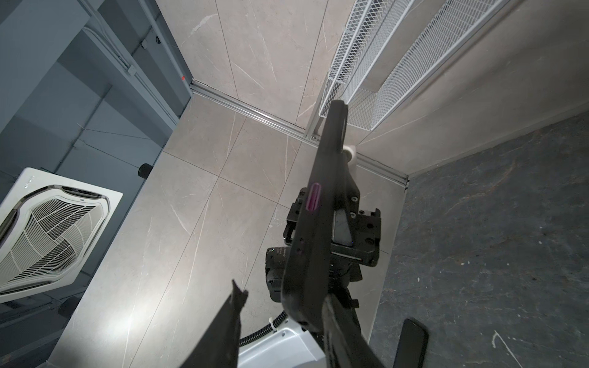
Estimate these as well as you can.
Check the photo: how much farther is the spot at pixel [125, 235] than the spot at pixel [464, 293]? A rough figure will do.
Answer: 32 centimetres
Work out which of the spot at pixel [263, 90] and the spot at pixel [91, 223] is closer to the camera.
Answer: the spot at pixel [263, 90]
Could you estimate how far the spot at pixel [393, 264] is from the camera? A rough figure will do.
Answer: 68 centimetres
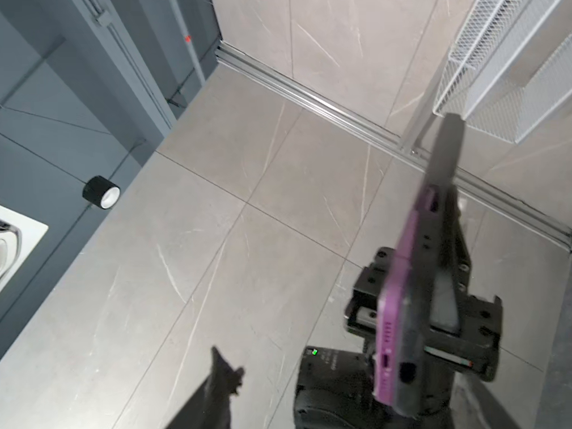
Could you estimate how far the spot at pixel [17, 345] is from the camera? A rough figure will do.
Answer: 82 centimetres
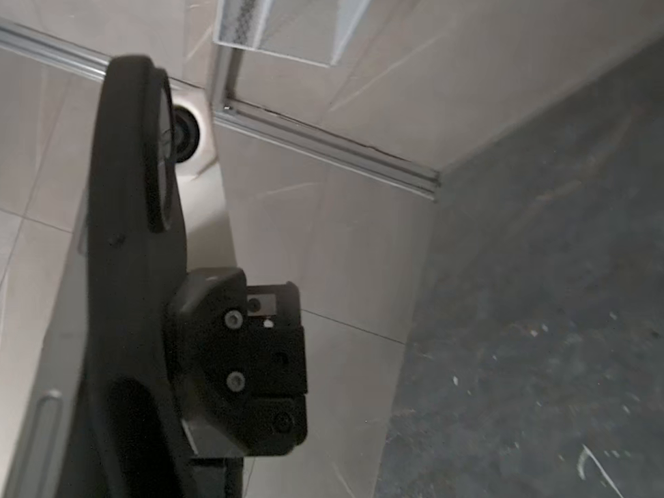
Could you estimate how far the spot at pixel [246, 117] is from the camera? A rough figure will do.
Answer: 84 centimetres
